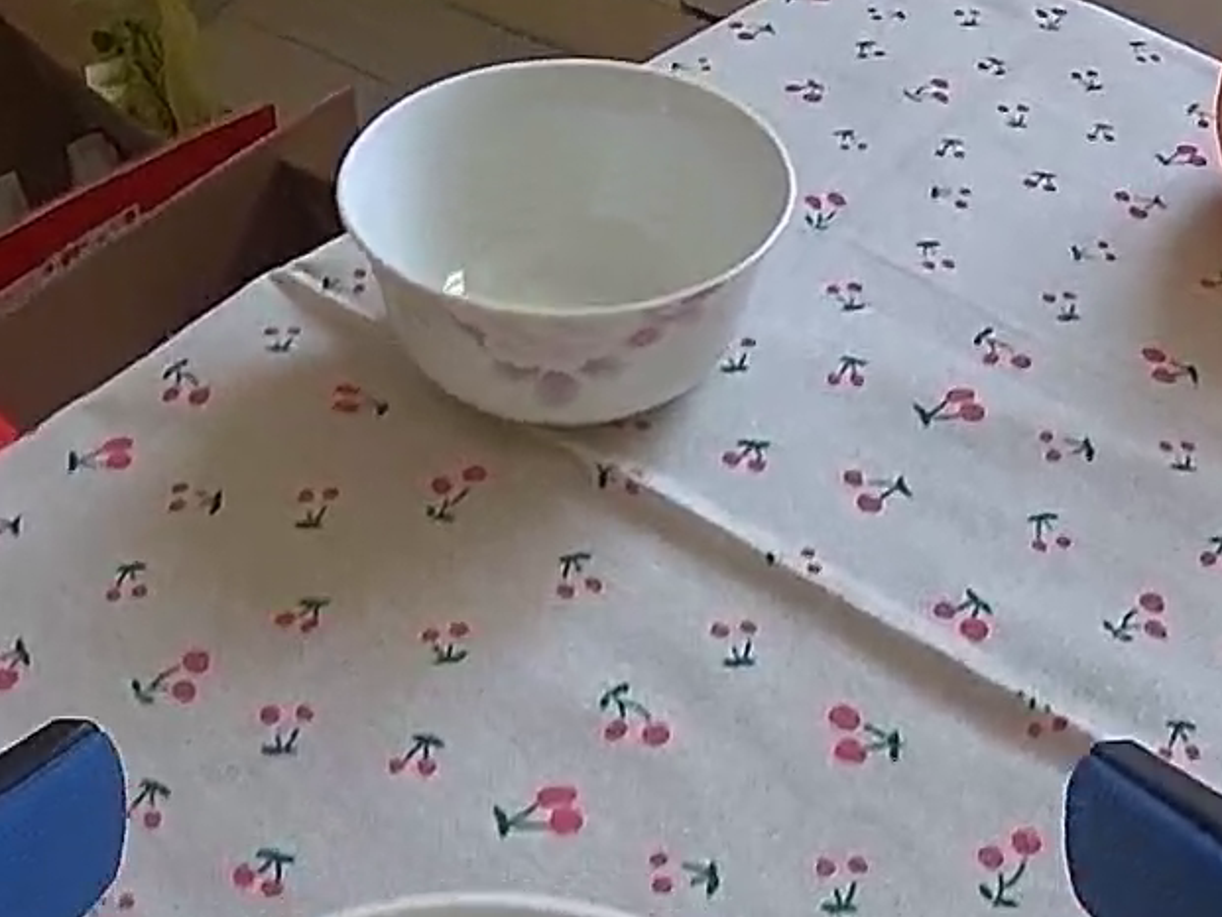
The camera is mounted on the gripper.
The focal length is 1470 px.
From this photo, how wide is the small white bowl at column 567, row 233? The small white bowl at column 567, row 233: about 100 mm.
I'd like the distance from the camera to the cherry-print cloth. Estimated at 350 mm.
